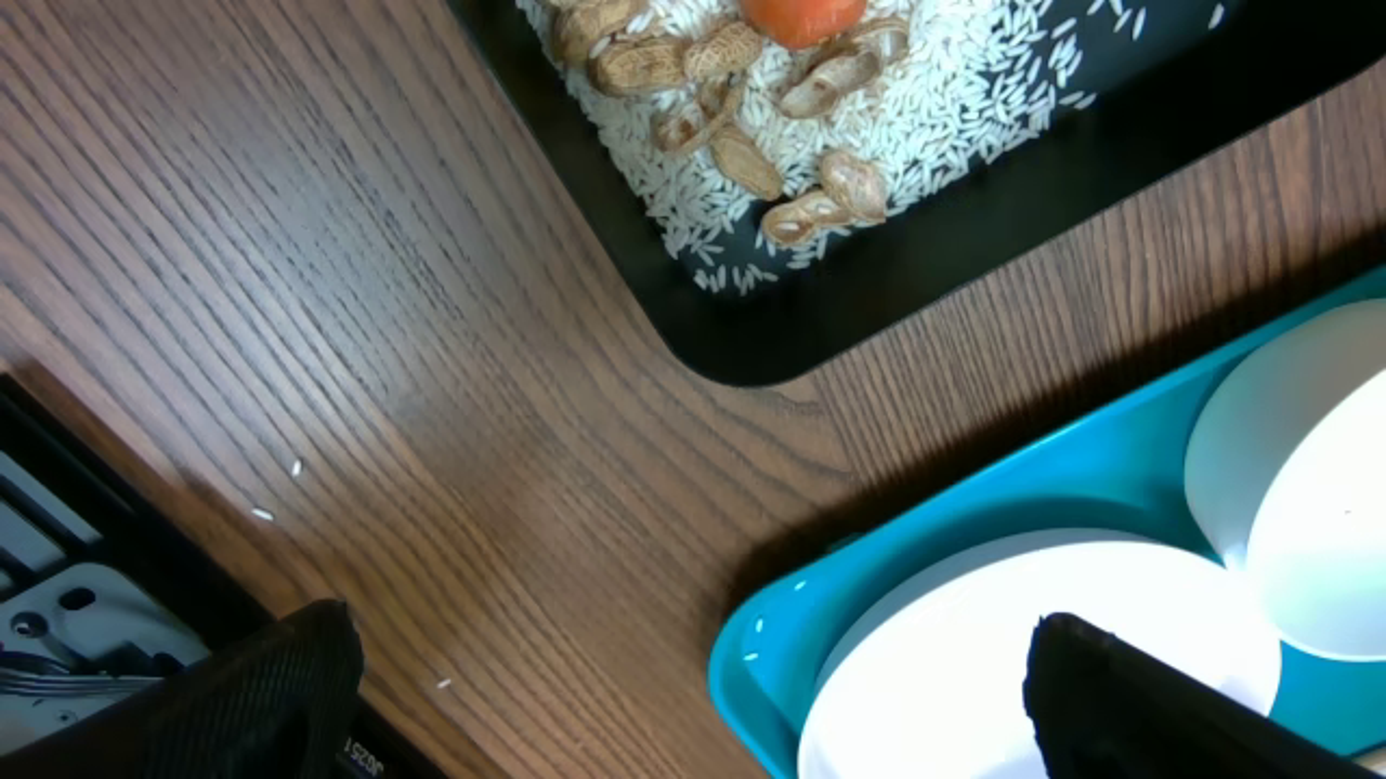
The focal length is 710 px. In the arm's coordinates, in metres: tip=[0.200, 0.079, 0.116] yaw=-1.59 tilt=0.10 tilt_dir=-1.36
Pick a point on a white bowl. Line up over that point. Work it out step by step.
White bowl: pixel (1287, 444)
Where the gripper would land: (654, 330)
Error right in the picture ≈ 0.173 m
Error up in the picture ≈ -0.022 m
Picture right, in the arm's axes = (cos(yaw), sin(yaw)) = (cos(-1.59), sin(-1.59)) = (-0.019, -1.000)
Picture up, in the arm's axes = (-sin(yaw), cos(yaw)) = (1.000, -0.019)
Move = error right × picture right + error up × picture up = 0.173 × (-0.019, -1.000) + (-0.022) × (1.000, -0.019) = (-0.025, -0.173) m
Goal = tip + move = (0.200, 0.079) + (-0.025, -0.173) = (0.175, -0.094) m
Length of the move = √((-0.025)² + (-0.173)²) = 0.175 m
Lined up to begin with (within 0.02 m)? 0.175 ≥ 0.02, so no
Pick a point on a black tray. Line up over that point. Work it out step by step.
Black tray: pixel (1196, 85)
Where the gripper would land: (654, 330)
Error right in the picture ≈ 0.136 m
Error up in the picture ≈ 0.069 m
Picture right, in the arm's axes = (cos(yaw), sin(yaw)) = (cos(-1.59), sin(-1.59)) = (-0.019, -1.000)
Picture up, in the arm's axes = (-sin(yaw), cos(yaw)) = (1.000, -0.019)
Move = error right × picture right + error up × picture up = 0.136 × (-0.019, -1.000) + 0.069 × (1.000, -0.019) = (0.066, -0.137) m
Goal = tip + move = (0.200, 0.079) + (0.066, -0.137) = (0.266, -0.058) m
Length of the move = √(0.066² + (-0.137)²) = 0.152 m
Lined up to begin with (within 0.02 m)? 0.152 ≥ 0.02, so no
